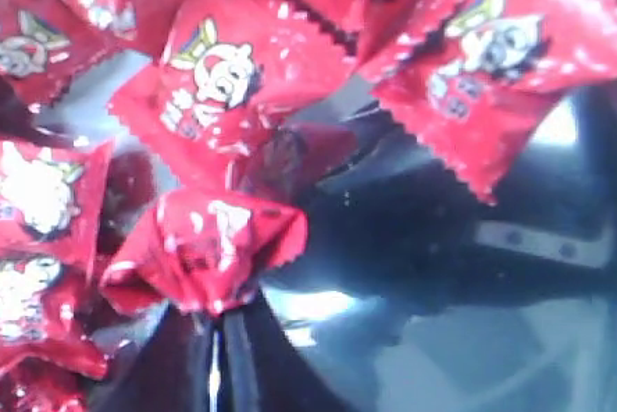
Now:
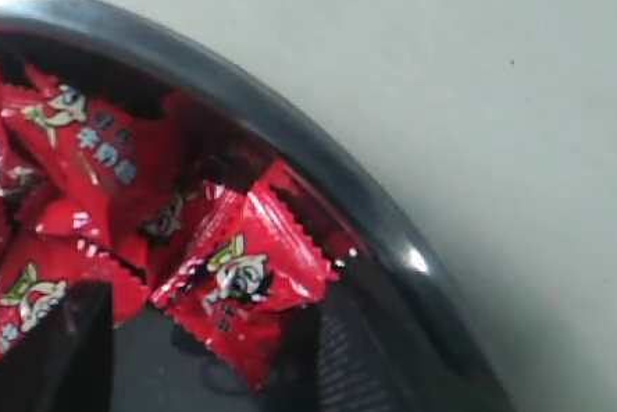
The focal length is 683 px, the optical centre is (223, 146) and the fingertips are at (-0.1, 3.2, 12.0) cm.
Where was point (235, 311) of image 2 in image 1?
[481, 90]
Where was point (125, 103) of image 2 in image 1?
out of view
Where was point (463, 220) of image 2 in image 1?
out of view
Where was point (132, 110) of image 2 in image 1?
out of view
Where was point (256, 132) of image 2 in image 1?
out of view
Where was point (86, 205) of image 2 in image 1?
out of view
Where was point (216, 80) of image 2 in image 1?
out of view
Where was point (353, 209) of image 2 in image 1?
out of view
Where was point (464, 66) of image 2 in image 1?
out of view
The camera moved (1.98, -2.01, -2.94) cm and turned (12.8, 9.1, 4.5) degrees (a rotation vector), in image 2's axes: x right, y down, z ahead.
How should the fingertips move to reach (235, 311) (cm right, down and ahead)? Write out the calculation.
Match in image 1: (481, 90)
Lens distortion: small
Corrected for the turn = (481, 90) rotated by (-12.8, -9.1, -4.5) degrees = (365, 227)
Parallax in x = 365 - 235 = 130 px
Pixels from centre = 365 - 223 = 142 px
Depth = (focal length × move right - pixels from centre × move ahead) / parallax = (683 × 1.98 - 142 × (-2.94)) / 130 = (1352.34 - (-417.48)) / 130 = 1769.82 / 130 = 13.6 cm
Right of the camera = (x - centre x) × depth / focal length = (235 - 223) × 13.6 / 683 = 0.2 cm
Down from the camera = (y - centre y) × depth / focal length = (311 - 146) × 13.6 / 683 = 3.3 cm
Offset = (right, down, depth) - fingertips = (0.2, 3.3, 13.6) - (-0.1, 3.2, 12.0) = (0.3, 0.1, 1.6) cm
Between the fingers? maybe
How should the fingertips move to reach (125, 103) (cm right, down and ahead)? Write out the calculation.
Match in image 1: out of view, so can't triangulate
Depth ≈ 13.7 cm
Right of the camera = (x - centre x) × depth / focal length = (125 - 223) × 13.7 / 683 = -2.0 cm
Down from the camera = (y - centre y) × depth / focal length = (103 - 146) × 13.7 / 683 = -0.9 cm
Offset = (right, down, depth) - fingertips = (-2.0, -0.9, 13.7) - (-0.1, 3.2, 12.0) = (-1.9, -4.1, 1.7) cm
Between the fingers? no
